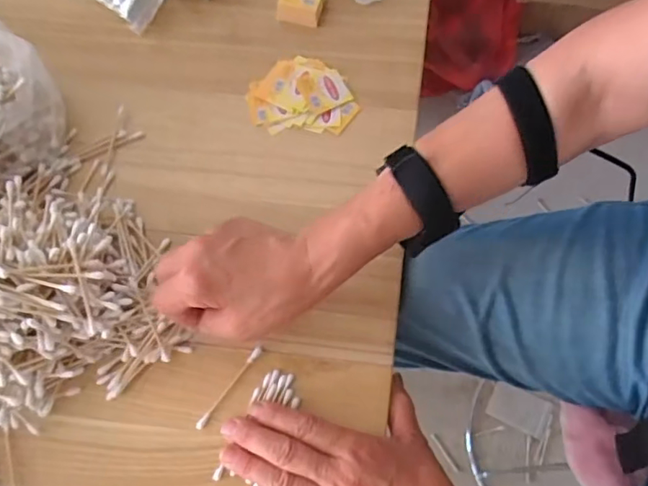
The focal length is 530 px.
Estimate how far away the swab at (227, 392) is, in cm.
41.2
